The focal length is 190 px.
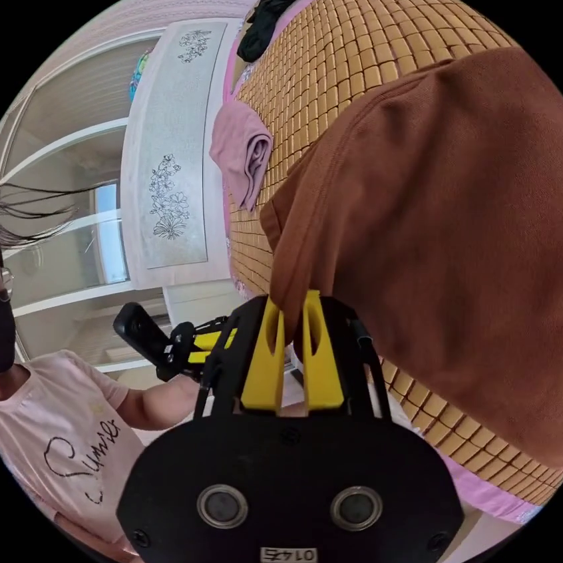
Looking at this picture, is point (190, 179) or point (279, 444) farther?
point (190, 179)

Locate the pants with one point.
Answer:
[450,230]

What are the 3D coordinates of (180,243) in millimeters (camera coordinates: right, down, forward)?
(-544, -203, 903)

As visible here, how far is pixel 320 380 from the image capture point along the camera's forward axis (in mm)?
63

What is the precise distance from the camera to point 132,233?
793mm

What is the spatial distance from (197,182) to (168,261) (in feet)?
1.464

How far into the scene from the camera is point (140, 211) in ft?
2.551

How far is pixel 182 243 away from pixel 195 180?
1.109 feet

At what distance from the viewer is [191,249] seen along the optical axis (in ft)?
3.063

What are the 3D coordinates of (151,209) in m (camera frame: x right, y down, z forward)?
(-0.682, -0.377, 0.797)

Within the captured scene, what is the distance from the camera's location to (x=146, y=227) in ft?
2.666

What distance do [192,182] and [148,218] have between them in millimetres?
298

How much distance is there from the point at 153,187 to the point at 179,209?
0.631 feet

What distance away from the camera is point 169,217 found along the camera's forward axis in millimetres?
845

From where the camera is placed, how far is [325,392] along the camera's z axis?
0.059 meters

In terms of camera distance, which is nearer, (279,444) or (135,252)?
(279,444)

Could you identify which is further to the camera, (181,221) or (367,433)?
(181,221)

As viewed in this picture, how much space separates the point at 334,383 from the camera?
61 mm
